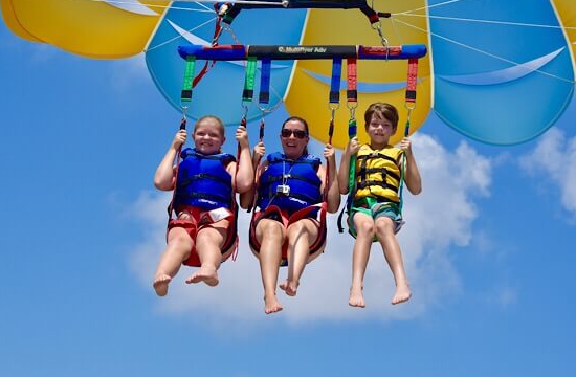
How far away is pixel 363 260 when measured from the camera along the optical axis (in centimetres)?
533

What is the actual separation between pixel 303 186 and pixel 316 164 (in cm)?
19

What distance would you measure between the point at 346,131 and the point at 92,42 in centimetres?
184

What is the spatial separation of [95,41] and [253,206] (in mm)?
1741

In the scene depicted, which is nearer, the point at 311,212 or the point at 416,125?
the point at 311,212

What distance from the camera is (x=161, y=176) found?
552 cm

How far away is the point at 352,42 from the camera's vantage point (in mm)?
7324

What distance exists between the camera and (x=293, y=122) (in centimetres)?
578

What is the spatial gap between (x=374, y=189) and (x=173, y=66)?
2.06 metres

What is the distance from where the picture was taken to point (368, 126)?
5826 millimetres

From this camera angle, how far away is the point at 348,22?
24.1 feet

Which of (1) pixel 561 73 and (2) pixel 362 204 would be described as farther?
(1) pixel 561 73

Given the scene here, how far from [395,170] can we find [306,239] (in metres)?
0.64

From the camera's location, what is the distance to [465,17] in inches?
278

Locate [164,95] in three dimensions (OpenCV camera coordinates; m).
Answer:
(-0.83, -0.63, 6.89)

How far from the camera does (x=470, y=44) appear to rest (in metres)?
7.05

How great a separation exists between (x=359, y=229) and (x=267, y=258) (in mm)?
518

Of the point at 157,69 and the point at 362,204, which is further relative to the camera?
the point at 157,69

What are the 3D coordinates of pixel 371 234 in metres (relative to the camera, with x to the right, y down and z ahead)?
(0.44, 0.24, 5.40)

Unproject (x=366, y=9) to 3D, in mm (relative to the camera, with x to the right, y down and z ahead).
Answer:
(461, -1054, 5996)

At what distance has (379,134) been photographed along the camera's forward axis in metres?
5.77
